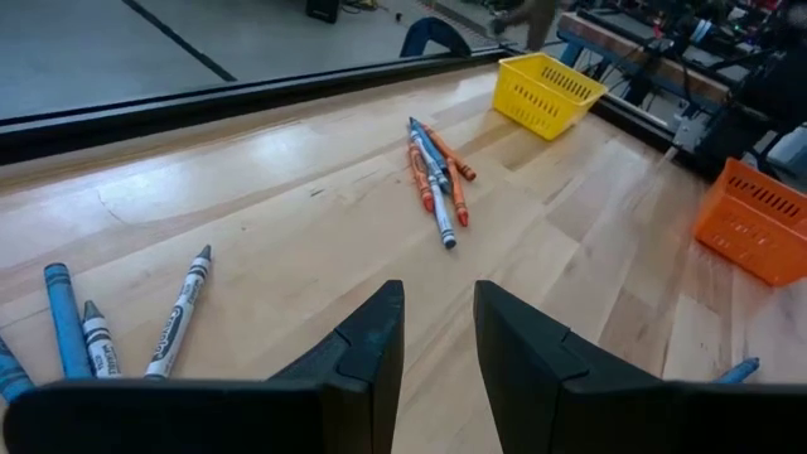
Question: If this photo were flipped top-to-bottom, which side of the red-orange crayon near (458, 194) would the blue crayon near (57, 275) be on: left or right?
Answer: Left

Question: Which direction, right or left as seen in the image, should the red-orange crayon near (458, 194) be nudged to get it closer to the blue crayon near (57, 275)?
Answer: Left

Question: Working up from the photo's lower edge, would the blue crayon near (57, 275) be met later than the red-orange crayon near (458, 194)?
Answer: No

